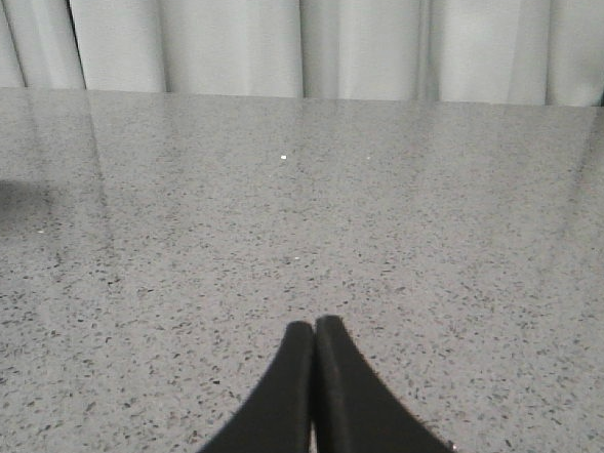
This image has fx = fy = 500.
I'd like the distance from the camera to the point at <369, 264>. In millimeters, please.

283

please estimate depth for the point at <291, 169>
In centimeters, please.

40.7

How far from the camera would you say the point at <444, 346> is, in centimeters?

22.5

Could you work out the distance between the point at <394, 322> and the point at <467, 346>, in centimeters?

3.4

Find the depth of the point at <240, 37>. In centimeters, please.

58.1

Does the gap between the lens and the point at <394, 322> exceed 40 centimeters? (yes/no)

No.

